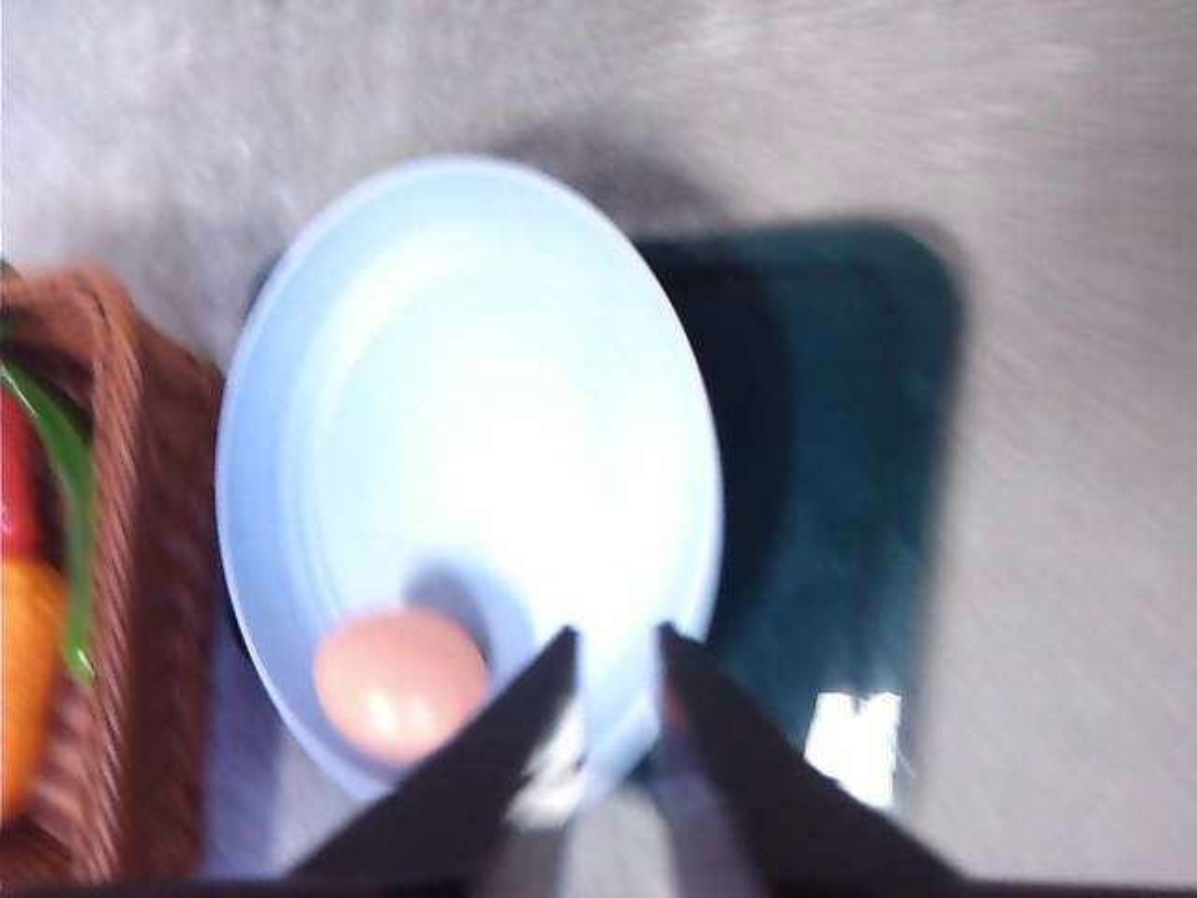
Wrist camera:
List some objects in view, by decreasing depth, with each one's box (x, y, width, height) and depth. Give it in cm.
red vegetable: [0, 389, 41, 169], 37.2 cm
orange vegetable: [0, 556, 65, 267], 36.8 cm
green chili pepper: [0, 359, 94, 324], 35.6 cm
brown wicker basket: [0, 269, 223, 622], 30.1 cm
light blue plate: [217, 157, 505, 642], 27.7 cm
pink egg: [314, 606, 174, 157], 24.6 cm
dark green tray: [638, 226, 323, 515], 21.8 cm

